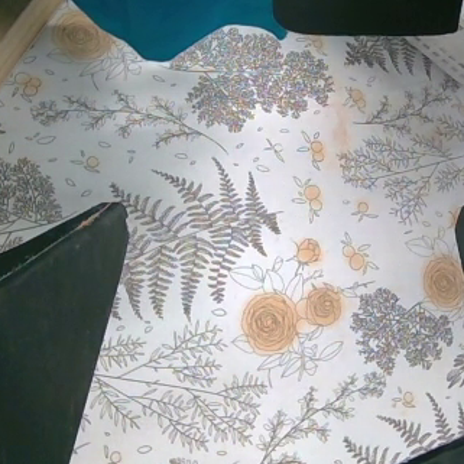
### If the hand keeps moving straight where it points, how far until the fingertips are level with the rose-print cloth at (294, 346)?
6.2 centimetres

